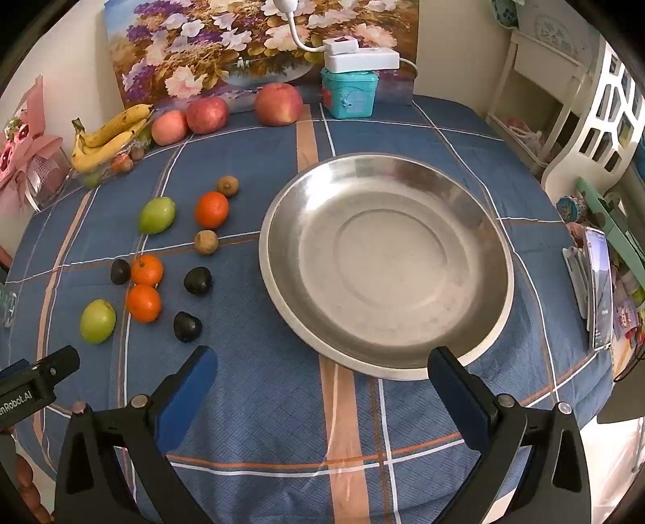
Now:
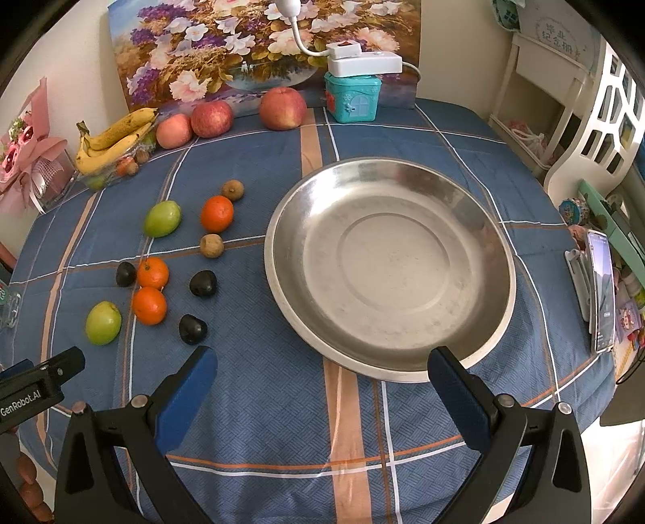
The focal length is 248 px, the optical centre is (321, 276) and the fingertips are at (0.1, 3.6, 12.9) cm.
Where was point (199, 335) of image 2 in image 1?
[194, 332]
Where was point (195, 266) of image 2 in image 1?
[190, 262]
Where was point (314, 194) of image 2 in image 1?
[310, 190]
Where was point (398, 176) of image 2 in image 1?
[395, 172]
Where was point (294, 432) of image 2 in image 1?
[290, 430]
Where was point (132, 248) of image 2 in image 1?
[127, 246]
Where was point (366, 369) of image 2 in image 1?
[364, 366]
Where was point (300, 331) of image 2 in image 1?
[296, 328]
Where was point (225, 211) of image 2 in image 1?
[219, 207]
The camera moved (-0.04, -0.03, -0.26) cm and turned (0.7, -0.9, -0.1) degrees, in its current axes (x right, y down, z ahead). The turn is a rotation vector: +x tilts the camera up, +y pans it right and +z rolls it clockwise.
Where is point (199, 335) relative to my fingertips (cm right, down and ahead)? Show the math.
Same point in image 1: (194, 332)
Lens distortion: too large to triangulate
Depth by eye ≈ 18.1 cm
Right of the camera ≈ -9.9 cm
Down from the camera ≈ 4.8 cm
From the fingertips = (right, down, depth) - fingertips = (-9.9, 4.8, 18.1) - (0.1, 3.6, 12.9) = (-10.0, 1.2, 5.2) cm
Would the fingertips close on that exact spot? no
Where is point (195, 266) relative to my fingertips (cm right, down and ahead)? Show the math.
Same point in image 1: (190, 262)
Lens distortion: too large to triangulate
Depth by eye ≈ 22.4 cm
Right of the camera ≈ -12.5 cm
Down from the camera ≈ -1.0 cm
From the fingertips = (right, down, depth) - fingertips = (-12.5, -1.0, 22.4) - (0.1, 3.6, 12.9) = (-12.6, -4.6, 9.5) cm
Would the fingertips close on that exact spot? no
